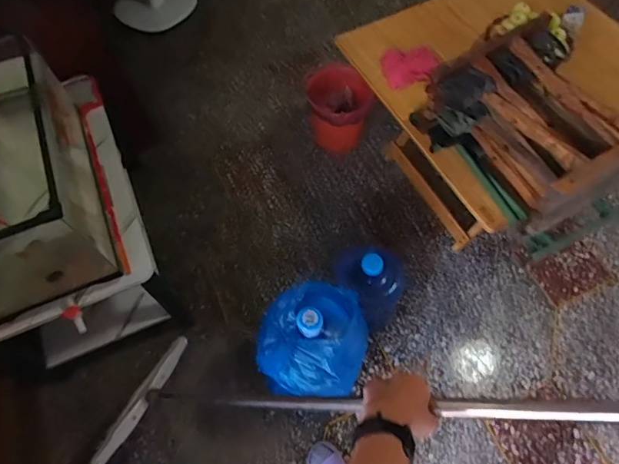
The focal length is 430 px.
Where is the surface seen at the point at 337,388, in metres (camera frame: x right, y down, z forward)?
(0.066, 0.375, 1.030)

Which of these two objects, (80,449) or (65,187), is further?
(80,449)

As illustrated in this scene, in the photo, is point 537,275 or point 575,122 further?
point 537,275

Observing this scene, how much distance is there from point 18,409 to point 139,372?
1.157 ft

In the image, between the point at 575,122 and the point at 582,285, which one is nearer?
the point at 575,122

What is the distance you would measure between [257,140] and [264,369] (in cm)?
115.2

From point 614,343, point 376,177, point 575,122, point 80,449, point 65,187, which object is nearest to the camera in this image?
point 575,122

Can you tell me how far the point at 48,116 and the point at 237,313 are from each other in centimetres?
82.7

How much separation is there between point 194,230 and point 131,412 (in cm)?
80.8

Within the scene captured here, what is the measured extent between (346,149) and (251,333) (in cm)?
86.4

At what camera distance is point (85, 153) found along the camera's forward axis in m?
1.221

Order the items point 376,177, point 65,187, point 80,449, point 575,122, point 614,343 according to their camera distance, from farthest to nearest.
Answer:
point 376,177, point 614,343, point 80,449, point 65,187, point 575,122

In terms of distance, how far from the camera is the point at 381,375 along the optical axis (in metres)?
1.413

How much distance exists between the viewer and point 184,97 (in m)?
2.088

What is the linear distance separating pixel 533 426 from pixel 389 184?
3.253 feet

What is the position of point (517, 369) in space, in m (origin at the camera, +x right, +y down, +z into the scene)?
(0.687, 0.453, 1.415)

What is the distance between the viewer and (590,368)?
140.3 centimetres

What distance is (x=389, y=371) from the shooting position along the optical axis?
55.79 inches

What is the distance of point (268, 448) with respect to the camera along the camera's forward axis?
1299 millimetres

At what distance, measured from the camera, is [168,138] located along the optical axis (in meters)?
1.925

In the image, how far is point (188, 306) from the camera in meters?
1.518

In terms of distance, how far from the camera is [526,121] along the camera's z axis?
0.902m

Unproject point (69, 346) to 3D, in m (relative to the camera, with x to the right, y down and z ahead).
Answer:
(-0.710, 0.341, 1.278)
